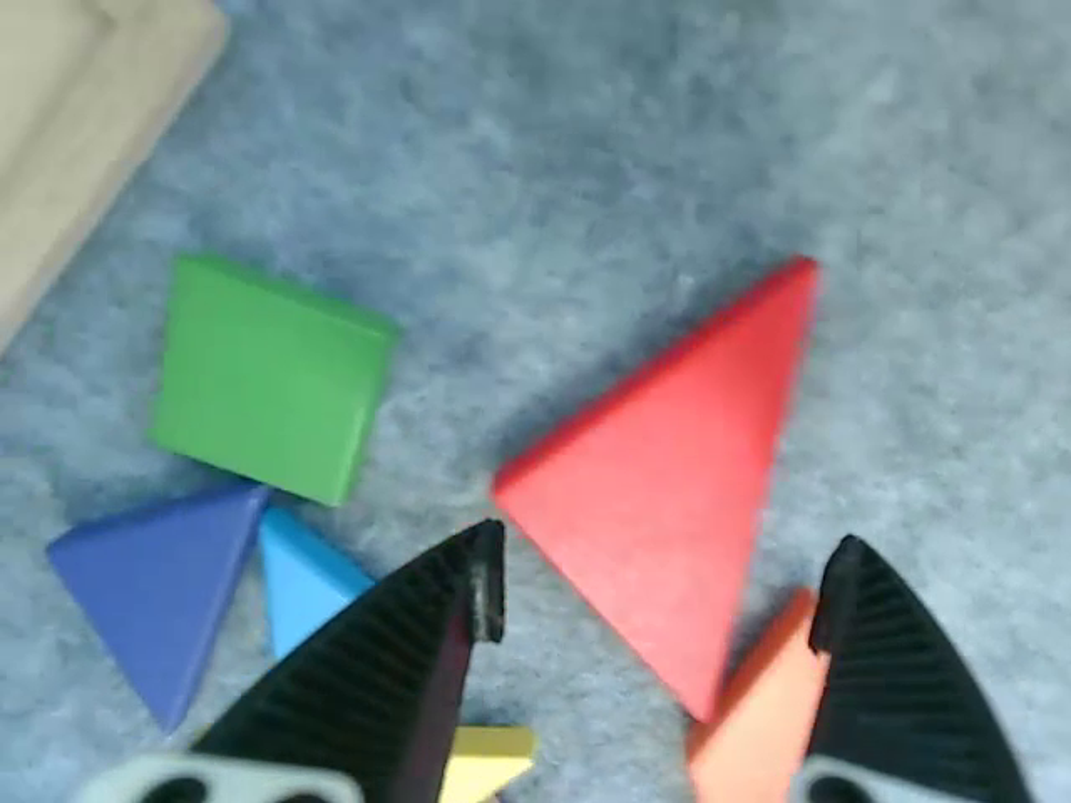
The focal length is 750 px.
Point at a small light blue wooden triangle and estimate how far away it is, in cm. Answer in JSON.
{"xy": [303, 577], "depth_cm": 14.3}
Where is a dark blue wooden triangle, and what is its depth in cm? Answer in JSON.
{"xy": [158, 577], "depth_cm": 14.3}
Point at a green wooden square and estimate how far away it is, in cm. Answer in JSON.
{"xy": [268, 378], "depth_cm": 12.8}
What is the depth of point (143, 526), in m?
0.139
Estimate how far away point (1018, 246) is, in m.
0.129
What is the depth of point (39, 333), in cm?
13.5
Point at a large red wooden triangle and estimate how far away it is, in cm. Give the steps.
Position in the image: (670, 452)
Edge pixels: (546, 438), (766, 492)
Size in pixels = √((766 − 546)² + (492 − 438)²) = 227 px
True size ≈ 4.0 cm
Distance = focal length × true size / size in pixels = 750 × 4.0 / 227 = 13.2 cm
